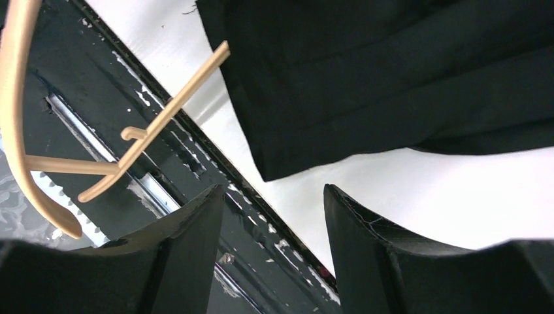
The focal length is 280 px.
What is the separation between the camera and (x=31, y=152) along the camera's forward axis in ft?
0.77

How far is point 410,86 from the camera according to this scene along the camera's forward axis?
0.21 metres

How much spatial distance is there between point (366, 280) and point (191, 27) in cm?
22.3

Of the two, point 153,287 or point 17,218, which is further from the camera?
point 17,218

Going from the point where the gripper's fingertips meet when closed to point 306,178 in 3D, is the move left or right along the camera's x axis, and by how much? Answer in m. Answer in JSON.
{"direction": "right", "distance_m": 0.028}

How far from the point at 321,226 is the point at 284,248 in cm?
3.7

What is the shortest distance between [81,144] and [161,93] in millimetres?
80

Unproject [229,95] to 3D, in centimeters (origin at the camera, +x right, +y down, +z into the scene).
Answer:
(-3.7, -5.1, 22.9)

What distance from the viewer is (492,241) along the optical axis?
24.7 cm

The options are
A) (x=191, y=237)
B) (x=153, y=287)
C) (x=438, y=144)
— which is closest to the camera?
(x=153, y=287)

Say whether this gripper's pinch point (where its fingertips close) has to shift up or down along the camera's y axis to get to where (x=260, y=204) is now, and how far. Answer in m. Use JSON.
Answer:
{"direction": "down", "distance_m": 0.023}

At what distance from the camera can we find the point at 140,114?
23.4 cm

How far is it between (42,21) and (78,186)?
0.14 metres

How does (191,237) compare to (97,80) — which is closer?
(191,237)

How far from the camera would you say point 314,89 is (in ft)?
0.70

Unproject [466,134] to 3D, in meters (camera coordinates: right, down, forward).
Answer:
(0.147, -0.018, 0.217)

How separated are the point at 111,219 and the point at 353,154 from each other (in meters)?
0.21

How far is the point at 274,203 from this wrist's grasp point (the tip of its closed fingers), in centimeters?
9.6

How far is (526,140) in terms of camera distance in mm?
219

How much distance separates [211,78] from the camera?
9.12 inches

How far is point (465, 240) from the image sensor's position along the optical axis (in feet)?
0.81

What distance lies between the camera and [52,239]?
0.24 metres

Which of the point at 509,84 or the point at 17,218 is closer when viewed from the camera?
the point at 509,84

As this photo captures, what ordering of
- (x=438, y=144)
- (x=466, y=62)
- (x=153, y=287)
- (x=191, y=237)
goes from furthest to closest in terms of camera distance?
(x=438, y=144)
(x=466, y=62)
(x=191, y=237)
(x=153, y=287)

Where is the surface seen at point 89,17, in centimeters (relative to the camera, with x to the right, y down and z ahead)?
(-15.0, -11.3, 22.6)

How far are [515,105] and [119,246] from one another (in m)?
0.26

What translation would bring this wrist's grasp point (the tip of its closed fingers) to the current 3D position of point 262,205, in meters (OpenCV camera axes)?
(-0.009, 0.024, 0.094)
